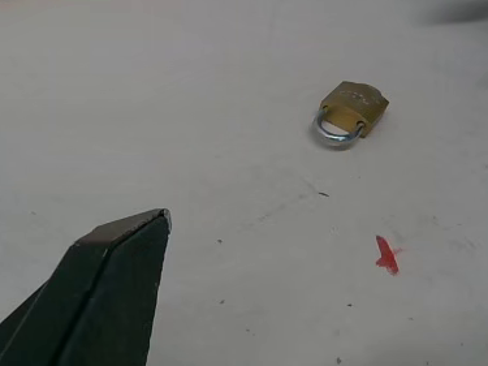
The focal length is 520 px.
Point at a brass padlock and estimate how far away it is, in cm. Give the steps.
Position in the image: (354, 108)
Edge pixels: (330, 94), (368, 132)
Size in the image = √((368 - 330)² + (132 - 94)²) = 54 px
True size ≈ 2.3 cm
Depth = focal length · true size / size in the image = 520 · 2.3 / 54 = 22.1 cm
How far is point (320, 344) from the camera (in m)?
0.15
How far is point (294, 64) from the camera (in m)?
0.25
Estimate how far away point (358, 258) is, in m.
0.17
